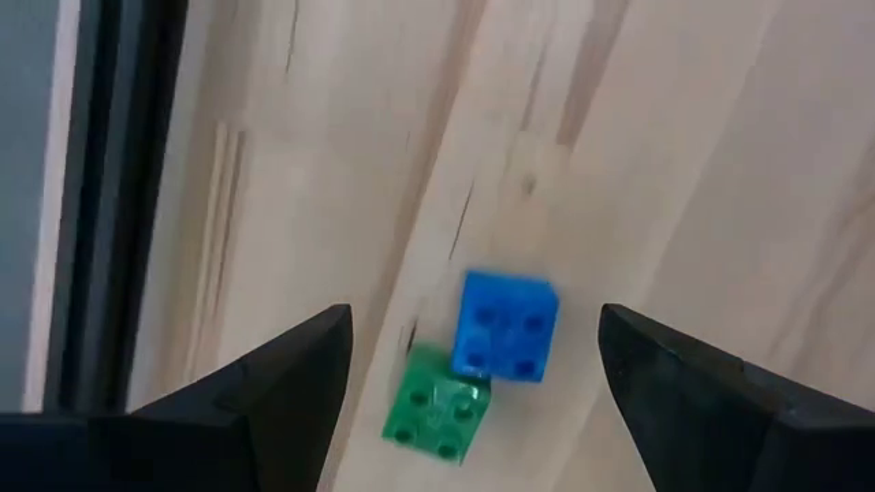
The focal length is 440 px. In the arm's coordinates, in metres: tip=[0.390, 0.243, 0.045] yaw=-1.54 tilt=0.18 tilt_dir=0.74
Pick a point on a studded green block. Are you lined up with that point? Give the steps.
Studded green block: at (442, 401)
Where the gripper would land: (485, 284)
Error right in the picture ≈ -0.014 m
Error up in the picture ≈ -0.042 m
Picture right, in the arm's axes = (cos(yaw), sin(yaw)) = (cos(-1.54), sin(-1.54)) = (0.031, -1.000)
Picture up, in the arm's axes = (-sin(yaw), cos(yaw)) = (1.000, 0.031)
Move = error right * picture right + error up * picture up = -0.014 * (0.031, -1.000) + (-0.042) * (1.000, 0.031) = (-0.042, 0.013) m
Target = tip + move = (0.390, 0.243) + (-0.042, 0.013) = (0.348, 0.256) m
Length of the move = sqrt((-0.042)^2 + 0.013^2) = 0.044 m
Lined up (within 0.02 m)? 0.044 >= 0.02, so no
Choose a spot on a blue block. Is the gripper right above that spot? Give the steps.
Blue block: at (509, 309)
Where the gripper would land: (485, 284)
Error right in the picture ≈ 0.008 m
Error up in the picture ≈ -0.007 m
Picture right, in the arm's axes = (cos(yaw), sin(yaw)) = (cos(-1.54), sin(-1.54)) = (0.031, -1.000)
Picture up, in the arm's axes = (-sin(yaw), cos(yaw)) = (1.000, 0.031)
Move = error right * picture right + error up * picture up = 0.008 * (0.031, -1.000) + (-0.007) * (1.000, 0.031) = (-0.007, -0.008) m
Target = tip + move = (0.390, 0.243) + (-0.007, -0.008) = (0.383, 0.235) m
Length of the move = sqrt((-0.007)^2 + (-0.008)^2) = 0.011 m
Lined up (within 0.02 m)? 0.011 < 0.02, so yes
